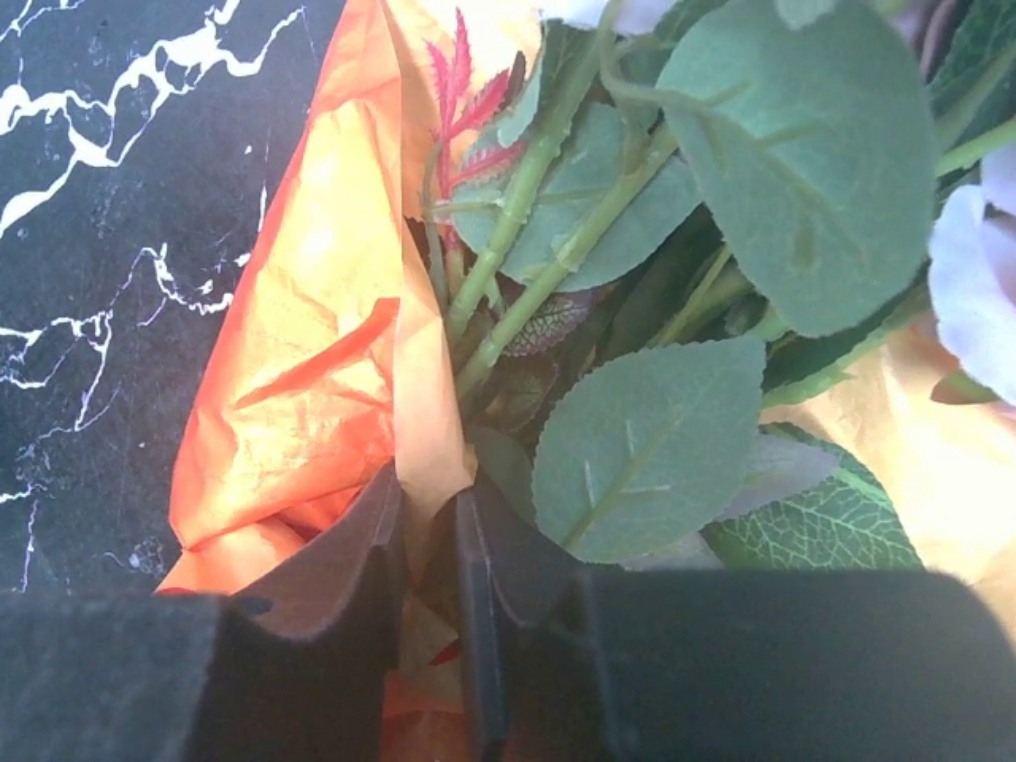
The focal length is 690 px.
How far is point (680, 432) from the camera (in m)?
0.104
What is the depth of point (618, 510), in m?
0.109
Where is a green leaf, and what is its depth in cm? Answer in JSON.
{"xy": [648, 440], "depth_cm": 10.7}
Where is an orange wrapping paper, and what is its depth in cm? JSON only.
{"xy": [324, 396], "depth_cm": 14.0}
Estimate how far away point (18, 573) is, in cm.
23.6
